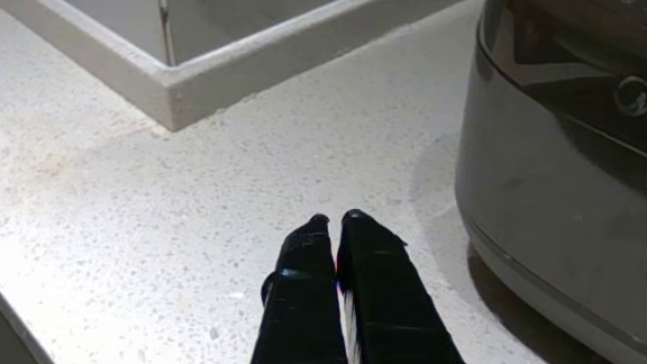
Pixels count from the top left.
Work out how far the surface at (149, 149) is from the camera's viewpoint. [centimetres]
about 54.6 centimetres

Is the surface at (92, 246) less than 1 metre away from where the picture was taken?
yes

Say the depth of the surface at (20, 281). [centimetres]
about 43.6 centimetres

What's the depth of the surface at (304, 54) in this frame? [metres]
about 0.630 metres

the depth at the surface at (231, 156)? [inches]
about 21.2 inches

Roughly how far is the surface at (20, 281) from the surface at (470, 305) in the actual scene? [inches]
about 10.7 inches

